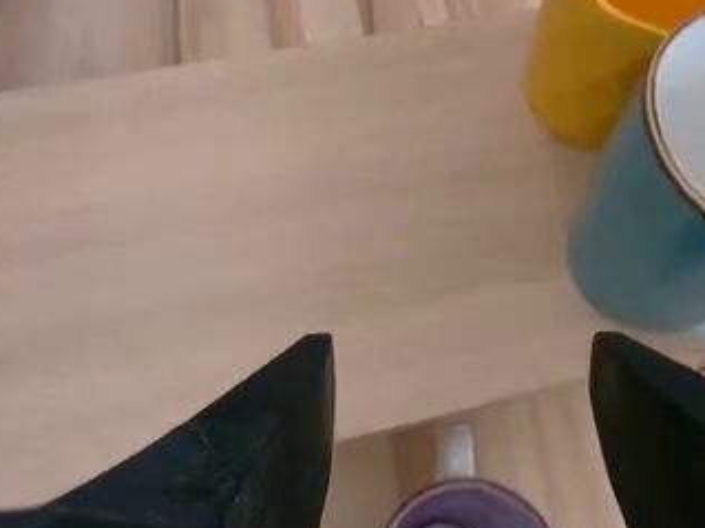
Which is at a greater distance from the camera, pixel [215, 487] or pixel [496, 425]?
That would be pixel [496, 425].

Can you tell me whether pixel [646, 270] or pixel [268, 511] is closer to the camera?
Pixel [268, 511] is in front.

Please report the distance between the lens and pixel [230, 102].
Maybe 357 mm.

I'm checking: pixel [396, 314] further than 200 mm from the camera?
Yes

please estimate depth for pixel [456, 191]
Looks like 344 mm.

